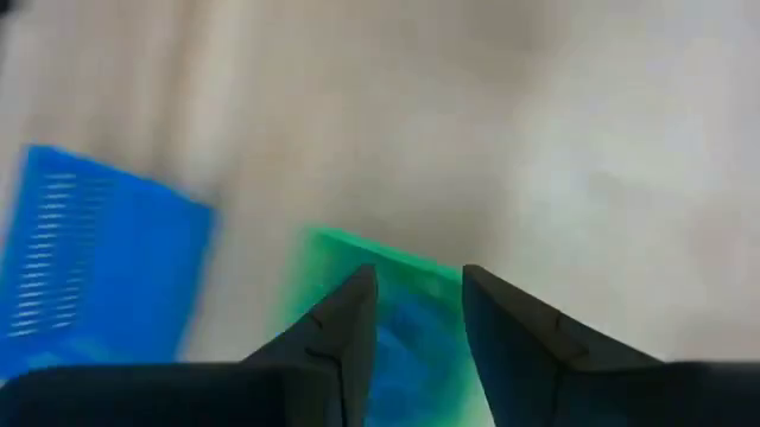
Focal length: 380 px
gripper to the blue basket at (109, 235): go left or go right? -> Left
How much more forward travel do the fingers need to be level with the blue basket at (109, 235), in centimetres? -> 16.8 centimetres
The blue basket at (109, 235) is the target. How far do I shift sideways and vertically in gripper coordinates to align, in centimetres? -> Left: 21.6 centimetres / down: 6.2 centimetres
